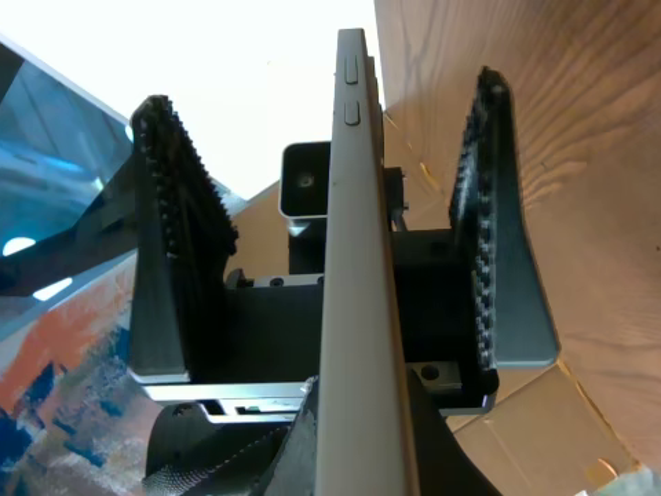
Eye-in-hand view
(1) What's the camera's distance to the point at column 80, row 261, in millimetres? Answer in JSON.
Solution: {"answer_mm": 952}
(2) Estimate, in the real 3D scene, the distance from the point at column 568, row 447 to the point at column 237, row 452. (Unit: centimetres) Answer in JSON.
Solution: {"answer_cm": 82.2}
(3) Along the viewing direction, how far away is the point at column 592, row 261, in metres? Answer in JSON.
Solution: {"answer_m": 0.450}
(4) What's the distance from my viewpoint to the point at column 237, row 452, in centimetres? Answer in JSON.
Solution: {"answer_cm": 19.4}
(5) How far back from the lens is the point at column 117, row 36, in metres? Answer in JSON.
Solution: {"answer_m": 0.462}
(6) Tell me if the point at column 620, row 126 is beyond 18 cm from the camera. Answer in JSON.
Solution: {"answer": true}
